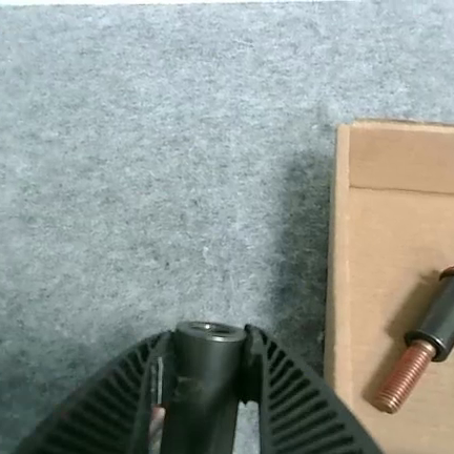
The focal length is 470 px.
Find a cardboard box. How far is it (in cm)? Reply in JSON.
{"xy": [432, 197], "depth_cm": 24.3}
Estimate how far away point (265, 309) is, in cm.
20.6
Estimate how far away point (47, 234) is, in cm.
23.3
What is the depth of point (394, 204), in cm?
24.1
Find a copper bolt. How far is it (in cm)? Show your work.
Location: (411, 367)
Edges: (381, 410), (427, 342)
Apparent size = sqrt((427 - 381)^2 + (410 - 342)^2) = 82 px
True size ≈ 3.2 cm
Depth = focal length * true size / apparent size = 470 * 3.2 / 82 = 18.3 cm
